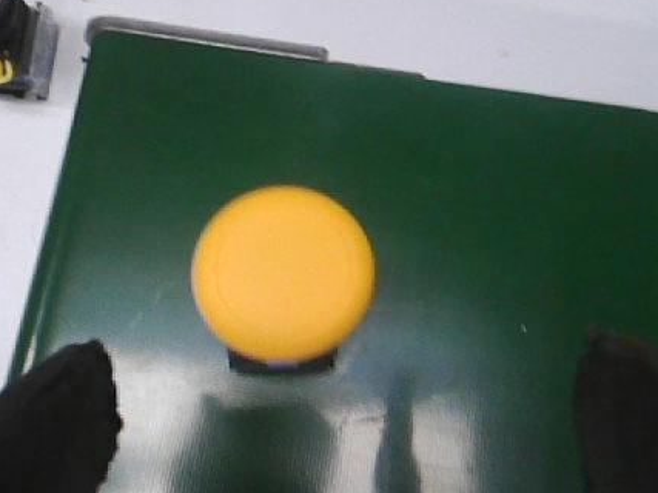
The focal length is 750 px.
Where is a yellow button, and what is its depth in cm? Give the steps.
Location: (282, 265)
Endpoints: (282, 187), (282, 362)
Span in pixels = 362 - 187 = 175 px
Physical span: about 3.9 cm
Depth = focal length * physical span / span in pixels = 750 * 3.9 / 175 = 16.7 cm
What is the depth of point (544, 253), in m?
0.241
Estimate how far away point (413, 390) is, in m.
0.228
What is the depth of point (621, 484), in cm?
10.1
